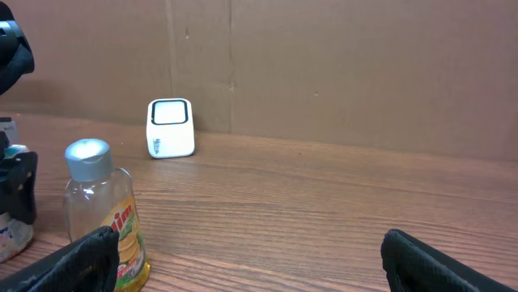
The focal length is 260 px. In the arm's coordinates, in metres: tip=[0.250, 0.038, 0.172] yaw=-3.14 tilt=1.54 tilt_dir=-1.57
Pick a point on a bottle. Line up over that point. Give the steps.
Bottle: at (101, 212)
Going straight down, the gripper lands: below the image
Error right in the image ≈ -0.126 m
Error up in the image ≈ 0.099 m
Image right, in the arm's axes = (cos(yaw), sin(yaw)) = (cos(-3.14), sin(-3.14)) = (-1.000, -0.002)
Image up, in the arm's axes = (-sin(yaw), cos(yaw)) = (0.002, -1.000)
Move = error right × image right + error up × image up = -0.126 × (-1.000, -0.002) + 0.099 × (0.002, -1.000) = (0.126, -0.099) m
Target = tip + move = (0.250, 0.038) + (0.126, -0.099) = (0.376, -0.061) m
Length of the move = √(0.126² + (-0.099)²) = 0.160 m
Lined up to begin with (within 0.02 m)? 0.160 ≥ 0.02, so no
